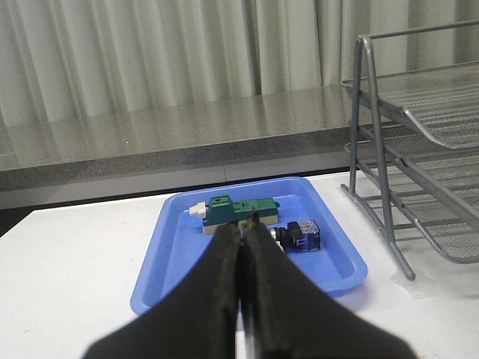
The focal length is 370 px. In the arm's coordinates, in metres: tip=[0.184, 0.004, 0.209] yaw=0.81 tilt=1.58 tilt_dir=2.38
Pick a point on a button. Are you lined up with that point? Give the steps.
Button: at (297, 235)
Spot straight below the gripper: below the picture
Error right in the picture ≈ 0.062 m
Error up in the picture ≈ 0.322 m
Picture right, in the arm's axes = (cos(yaw), sin(yaw)) = (cos(0.81), sin(0.81)) = (0.689, 0.724)
Picture up, in the arm's axes = (-sin(yaw), cos(yaw)) = (-0.724, 0.689)
Move = error right × picture right + error up × picture up = 0.062 × (0.689, 0.724) + 0.322 × (-0.724, 0.689) = (-0.190, 0.267) m
Goal = tip + move = (0.184, 0.004) + (-0.190, 0.267) = (-0.006, 0.271) m
Distance to move = √((-0.190)² + 0.267²) = 0.328 m
Lined up (within 0.02 m)? 0.328 ≥ 0.02, so no
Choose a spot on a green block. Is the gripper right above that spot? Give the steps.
Green block: at (240, 211)
Spot straight below the gripper: below the picture
Error right in the picture ≈ -0.011 m
Error up in the picture ≈ 0.403 m
Picture right, in the arm's axes = (cos(yaw), sin(yaw)) = (cos(0.81), sin(0.81)) = (0.689, 0.724)
Picture up, in the arm's axes = (-sin(yaw), cos(yaw)) = (-0.724, 0.689)
Move = error right × picture right + error up × picture up = -0.011 × (0.689, 0.724) + 0.403 × (-0.724, 0.689) = (-0.299, 0.270) m
Goal = tip + move = (0.184, 0.004) + (-0.299, 0.270) = (-0.115, 0.274) m
Distance to move = √((-0.299)² + 0.270²) = 0.403 m
Lined up (within 0.02 m)? 0.403 ≥ 0.02, so no
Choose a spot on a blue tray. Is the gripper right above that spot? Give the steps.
Blue tray: at (179, 254)
Spot straight below the gripper: below the picture
Error right in the picture ≈ -0.102 m
Error up in the picture ≈ 0.351 m
Picture right, in the arm's axes = (cos(yaw), sin(yaw)) = (cos(0.81), sin(0.81)) = (0.689, 0.724)
Picture up, in the arm's axes = (-sin(yaw), cos(yaw)) = (-0.724, 0.689)
Move = error right × picture right + error up × picture up = -0.102 × (0.689, 0.724) + 0.351 × (-0.724, 0.689) = (-0.324, 0.168) m
Goal = tip + move = (0.184, 0.004) + (-0.324, 0.168) = (-0.140, 0.172) m
Distance to move = √((-0.324)² + 0.168²) = 0.365 m
Lined up (within 0.02 m)? 0.365 ≥ 0.02, so no
